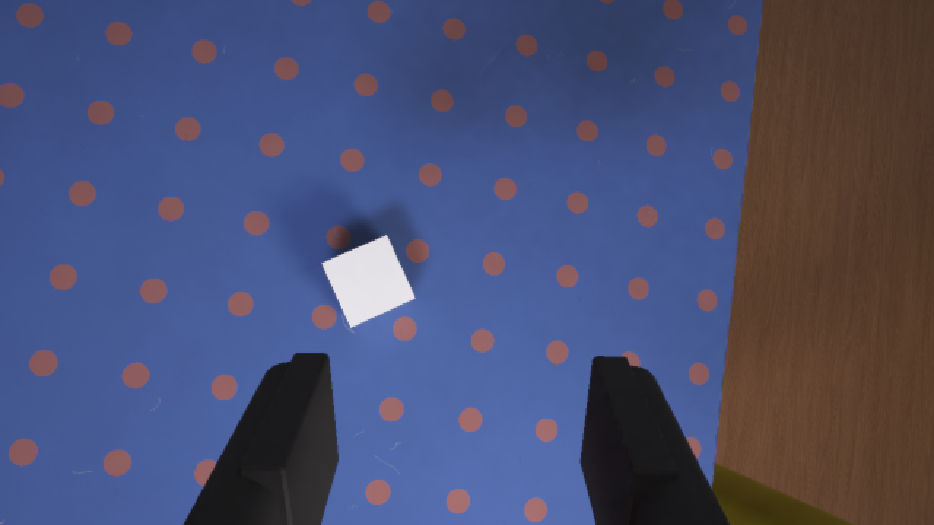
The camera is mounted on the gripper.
How far past the fingertips, in the pointing direction, is the block at x=368, y=280?
12.1 centimeters

gripper to the surface at x=553, y=123 move?? left right up down fwd back
4.4 centimeters right, 2.0 centimeters up, 19.4 centimeters forward

What is the surface at x=440, y=484's position relative to the fingertips, in the tool frame?
1.0 centimeters left, 12.3 centimeters down, 10.7 centimeters forward

What's the depth to the surface at x=82, y=13?
25.4 centimeters

Within 3.4 centimeters, is the end effector aimed at the block at x=368, y=280? Answer yes or no.
No

Shift needed to aim at the surface at x=82, y=13, excluding any forward motion?
16.4 centimeters left, 6.8 centimeters up

